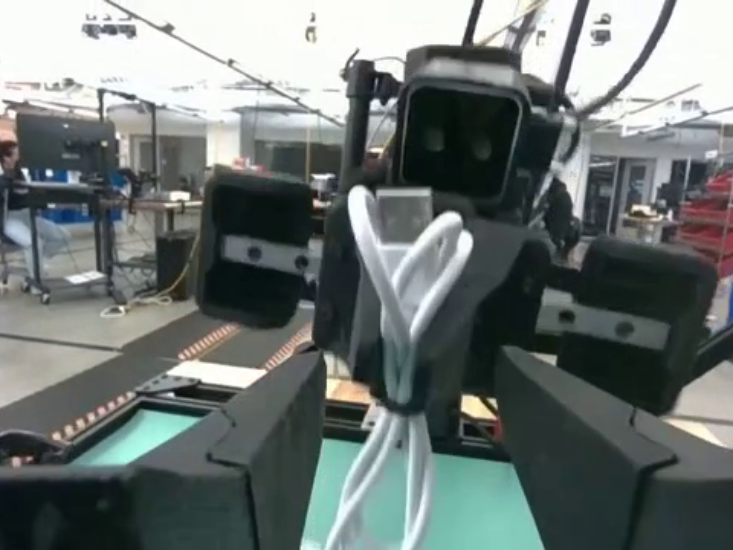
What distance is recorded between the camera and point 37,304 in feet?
13.170

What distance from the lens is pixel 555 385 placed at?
0.273 feet

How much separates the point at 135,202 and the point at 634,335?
504.0cm

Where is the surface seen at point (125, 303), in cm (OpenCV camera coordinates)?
(-201.9, 23.7, 413.7)

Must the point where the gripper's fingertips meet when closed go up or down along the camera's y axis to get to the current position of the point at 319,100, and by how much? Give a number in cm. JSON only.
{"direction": "up", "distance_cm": 187.8}

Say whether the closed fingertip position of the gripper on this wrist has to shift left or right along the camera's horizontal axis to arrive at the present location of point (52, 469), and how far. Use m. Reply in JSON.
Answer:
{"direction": "left", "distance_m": 0.032}

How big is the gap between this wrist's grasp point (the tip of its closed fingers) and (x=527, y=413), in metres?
0.029

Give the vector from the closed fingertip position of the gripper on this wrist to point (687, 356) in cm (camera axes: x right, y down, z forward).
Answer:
(10.2, 0.8, 6.1)

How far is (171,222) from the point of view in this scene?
4.803 m

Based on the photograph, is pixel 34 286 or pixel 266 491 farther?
pixel 34 286

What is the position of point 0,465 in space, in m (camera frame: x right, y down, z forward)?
(-0.385, 0.200, 0.513)

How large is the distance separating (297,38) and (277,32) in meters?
0.210

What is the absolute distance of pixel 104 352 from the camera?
3.198m

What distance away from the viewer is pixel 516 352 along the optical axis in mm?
101

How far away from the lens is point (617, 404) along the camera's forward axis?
0.249 ft

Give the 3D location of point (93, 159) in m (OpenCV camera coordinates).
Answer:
(-2.410, -1.020, 4.359)

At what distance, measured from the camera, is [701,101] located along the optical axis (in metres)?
4.839

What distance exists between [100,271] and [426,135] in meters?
4.918

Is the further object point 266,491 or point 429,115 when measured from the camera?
point 429,115

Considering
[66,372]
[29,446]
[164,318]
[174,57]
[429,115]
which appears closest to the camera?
[429,115]

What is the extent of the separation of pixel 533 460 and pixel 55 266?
528.9 cm

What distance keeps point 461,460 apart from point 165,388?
42.4cm

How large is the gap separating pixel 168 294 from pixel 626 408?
15.473 feet

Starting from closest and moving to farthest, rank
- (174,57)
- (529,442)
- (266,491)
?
(266,491) → (529,442) → (174,57)

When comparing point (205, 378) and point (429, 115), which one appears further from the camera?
point (205, 378)

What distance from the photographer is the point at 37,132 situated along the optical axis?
4.081 meters

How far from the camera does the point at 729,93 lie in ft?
15.728
